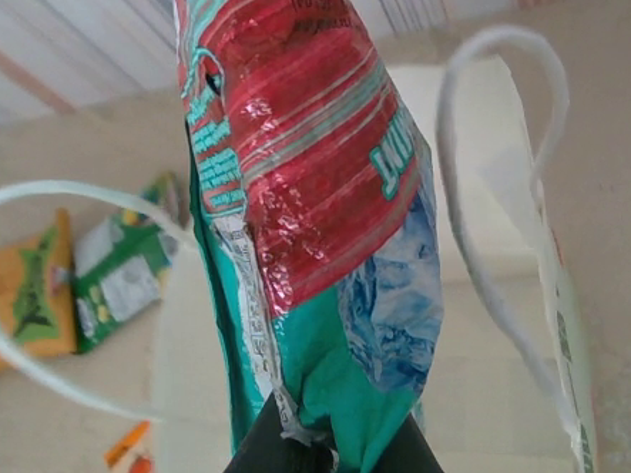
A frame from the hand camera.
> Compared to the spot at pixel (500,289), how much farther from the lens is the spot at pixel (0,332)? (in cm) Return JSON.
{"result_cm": 17.8}
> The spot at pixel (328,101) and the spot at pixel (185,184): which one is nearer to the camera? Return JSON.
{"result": "spot at pixel (328,101)"}
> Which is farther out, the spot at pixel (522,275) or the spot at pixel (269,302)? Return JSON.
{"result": "spot at pixel (522,275)"}
